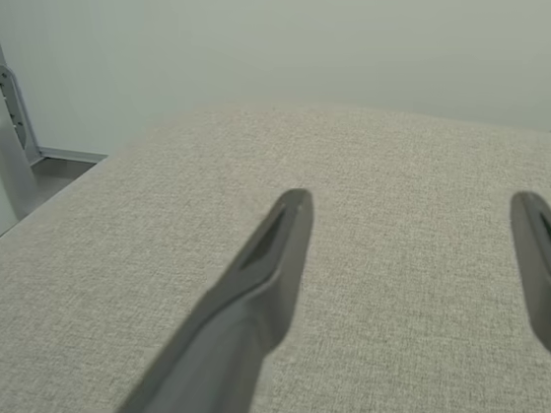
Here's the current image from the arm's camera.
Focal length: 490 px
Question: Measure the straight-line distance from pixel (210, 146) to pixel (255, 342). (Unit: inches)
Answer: Around 14.0 inches.

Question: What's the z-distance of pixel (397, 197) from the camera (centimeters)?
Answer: Around 32.9 centimeters.

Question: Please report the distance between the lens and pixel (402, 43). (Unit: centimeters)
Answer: Around 70.9 centimeters.

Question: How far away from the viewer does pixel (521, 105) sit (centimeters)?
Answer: Around 69.6 centimeters.

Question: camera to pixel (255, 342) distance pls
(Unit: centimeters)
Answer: Around 8.1 centimeters.

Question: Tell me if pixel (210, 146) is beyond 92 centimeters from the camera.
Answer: No.

